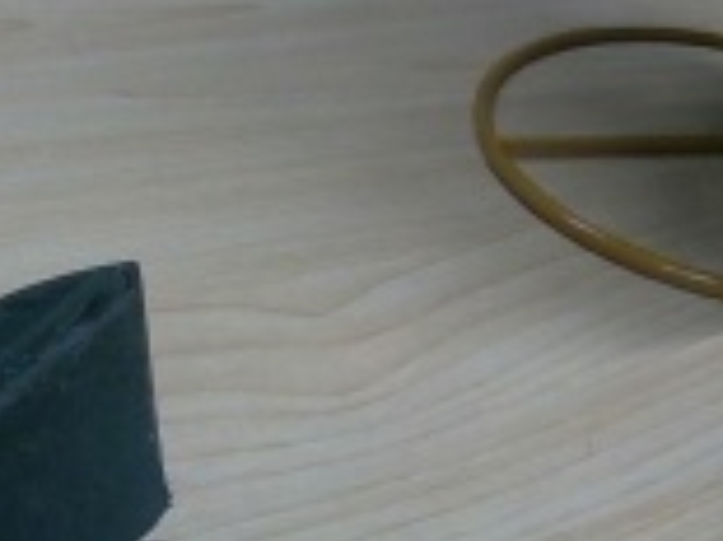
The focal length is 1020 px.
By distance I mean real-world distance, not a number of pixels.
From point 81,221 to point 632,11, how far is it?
0.228 m

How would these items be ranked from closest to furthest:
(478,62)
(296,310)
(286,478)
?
(286,478)
(296,310)
(478,62)

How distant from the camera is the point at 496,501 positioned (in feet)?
0.613

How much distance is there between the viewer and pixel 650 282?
0.243m

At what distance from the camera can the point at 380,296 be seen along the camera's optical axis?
0.234m

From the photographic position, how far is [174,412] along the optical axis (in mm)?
204

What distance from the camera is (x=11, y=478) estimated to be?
0.248 feet

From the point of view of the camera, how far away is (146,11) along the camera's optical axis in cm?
34.9

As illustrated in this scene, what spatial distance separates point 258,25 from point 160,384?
0.172 meters

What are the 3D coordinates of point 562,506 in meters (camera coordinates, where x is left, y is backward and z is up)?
(-0.038, -0.186, -0.044)

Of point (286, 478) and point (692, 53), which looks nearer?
point (286, 478)

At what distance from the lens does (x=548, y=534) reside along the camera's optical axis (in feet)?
0.593

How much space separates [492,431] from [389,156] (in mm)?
107

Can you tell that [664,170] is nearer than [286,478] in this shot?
No

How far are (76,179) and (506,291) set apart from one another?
0.111 metres

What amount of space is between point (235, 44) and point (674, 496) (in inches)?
8.25

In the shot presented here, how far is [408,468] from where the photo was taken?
193mm

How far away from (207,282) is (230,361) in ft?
0.089

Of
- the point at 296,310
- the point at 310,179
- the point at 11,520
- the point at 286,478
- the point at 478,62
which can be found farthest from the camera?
the point at 478,62

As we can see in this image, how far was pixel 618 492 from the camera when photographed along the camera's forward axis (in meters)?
0.189

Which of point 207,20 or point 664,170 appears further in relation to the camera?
point 207,20

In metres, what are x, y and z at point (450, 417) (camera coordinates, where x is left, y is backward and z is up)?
(-0.018, -0.204, -0.030)

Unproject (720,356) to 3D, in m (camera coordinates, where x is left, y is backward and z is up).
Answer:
(-0.082, -0.221, -0.020)
